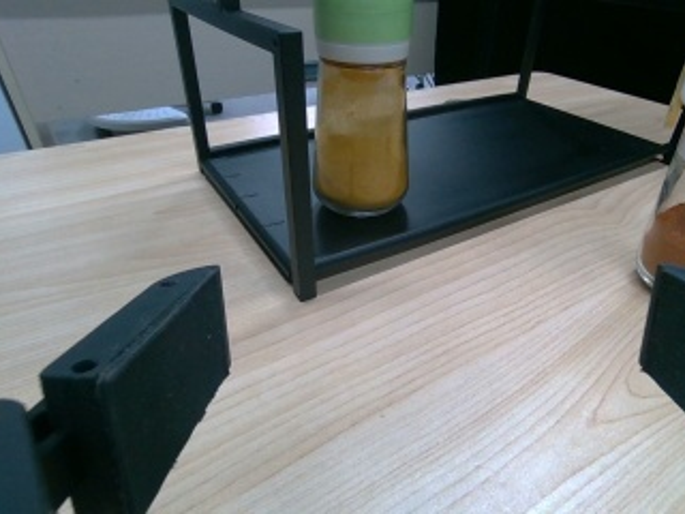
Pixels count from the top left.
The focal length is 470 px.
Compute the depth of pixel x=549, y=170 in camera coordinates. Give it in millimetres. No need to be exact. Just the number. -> 452
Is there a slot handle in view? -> no
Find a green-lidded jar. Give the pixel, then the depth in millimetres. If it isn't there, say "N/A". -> x=360, y=106, 325 millimetres
